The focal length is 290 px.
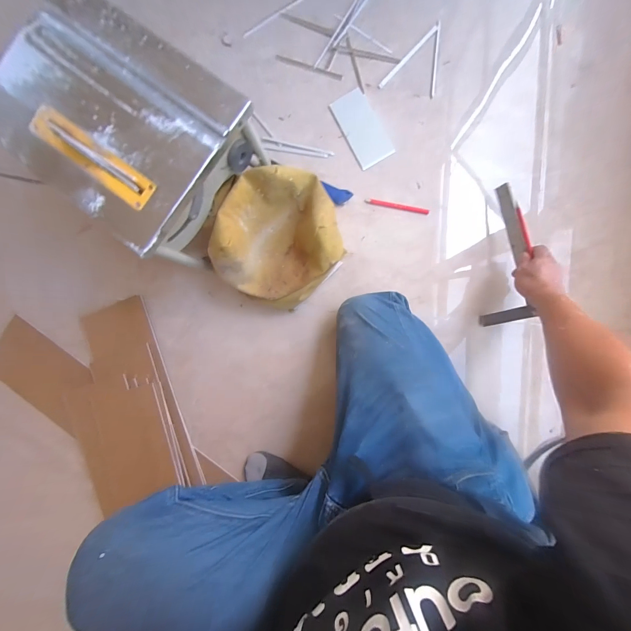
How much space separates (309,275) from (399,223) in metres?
0.274

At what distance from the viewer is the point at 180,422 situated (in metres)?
0.737

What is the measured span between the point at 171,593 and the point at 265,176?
61.9cm

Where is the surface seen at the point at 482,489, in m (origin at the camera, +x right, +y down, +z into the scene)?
(0.241, 0.251, 0.414)

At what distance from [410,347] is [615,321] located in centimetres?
58.4

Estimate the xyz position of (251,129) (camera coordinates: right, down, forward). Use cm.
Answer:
(-16.1, -46.7, 71.8)

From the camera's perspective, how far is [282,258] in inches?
25.52

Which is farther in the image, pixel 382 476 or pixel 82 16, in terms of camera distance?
pixel 82 16

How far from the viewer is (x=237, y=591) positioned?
13.69 inches

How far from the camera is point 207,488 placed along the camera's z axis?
1.514 feet

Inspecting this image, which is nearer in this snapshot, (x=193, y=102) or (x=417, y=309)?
(x=193, y=102)

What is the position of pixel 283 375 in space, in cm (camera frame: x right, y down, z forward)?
(-8.4, 15.5, 74.5)

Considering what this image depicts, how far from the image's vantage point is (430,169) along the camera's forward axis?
69.0 centimetres

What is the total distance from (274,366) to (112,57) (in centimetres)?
66.2

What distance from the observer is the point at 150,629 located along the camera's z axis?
0.296m

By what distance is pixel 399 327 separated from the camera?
1.774 ft

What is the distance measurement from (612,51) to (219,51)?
0.940m

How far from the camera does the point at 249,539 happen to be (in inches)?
15.20

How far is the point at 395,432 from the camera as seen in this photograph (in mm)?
447

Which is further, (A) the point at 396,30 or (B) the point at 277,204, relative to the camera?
(A) the point at 396,30

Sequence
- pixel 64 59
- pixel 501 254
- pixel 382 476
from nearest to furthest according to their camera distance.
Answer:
pixel 382 476, pixel 64 59, pixel 501 254

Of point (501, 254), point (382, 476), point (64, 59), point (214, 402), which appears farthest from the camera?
point (214, 402)

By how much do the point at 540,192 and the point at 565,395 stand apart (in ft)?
1.753
